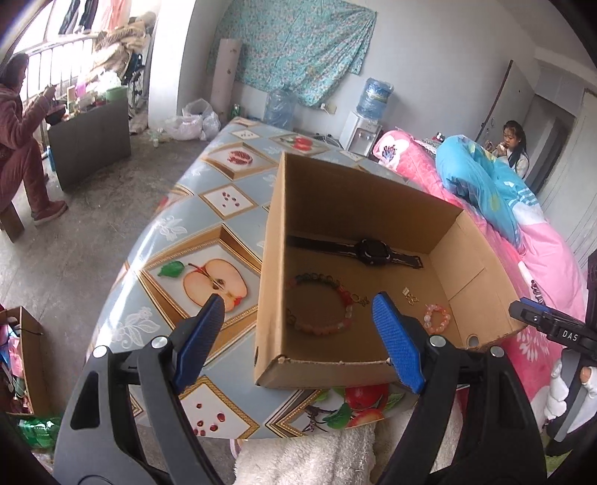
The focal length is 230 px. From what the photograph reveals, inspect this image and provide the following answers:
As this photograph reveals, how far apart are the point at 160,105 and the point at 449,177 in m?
1.916

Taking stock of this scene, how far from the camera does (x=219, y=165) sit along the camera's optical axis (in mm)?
395

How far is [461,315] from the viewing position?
27.4 cm

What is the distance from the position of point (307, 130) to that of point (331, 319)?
7.324ft

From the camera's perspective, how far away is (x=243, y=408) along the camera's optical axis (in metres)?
0.153

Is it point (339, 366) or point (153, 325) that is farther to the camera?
point (153, 325)

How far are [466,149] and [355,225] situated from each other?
22.67 inches

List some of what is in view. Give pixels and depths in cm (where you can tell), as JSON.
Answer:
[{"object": "pink bead bracelet", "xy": [437, 317]}, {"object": "gold butterfly charm", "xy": [410, 297], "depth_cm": 29.5}, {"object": "black watch", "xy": [373, 252], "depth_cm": 31.7}, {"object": "multicoloured bead bracelet", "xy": [321, 304]}, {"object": "fruit-patterned table", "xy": [209, 202], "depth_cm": 31.7}, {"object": "open cardboard box", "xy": [269, 284]}]

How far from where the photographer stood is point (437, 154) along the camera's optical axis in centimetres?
62.3

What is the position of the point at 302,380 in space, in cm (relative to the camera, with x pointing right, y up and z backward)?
(0.1, -9.8, -13.5)

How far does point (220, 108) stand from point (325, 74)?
101.0 cm

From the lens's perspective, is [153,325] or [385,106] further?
[385,106]

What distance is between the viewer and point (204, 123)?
4.873 feet

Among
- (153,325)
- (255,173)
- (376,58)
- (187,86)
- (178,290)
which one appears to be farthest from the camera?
(376,58)

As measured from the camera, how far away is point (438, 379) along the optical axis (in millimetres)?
51

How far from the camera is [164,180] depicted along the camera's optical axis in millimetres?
1073

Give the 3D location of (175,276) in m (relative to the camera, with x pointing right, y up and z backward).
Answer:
(-0.136, -0.043, -0.221)

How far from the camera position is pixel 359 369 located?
0.111m
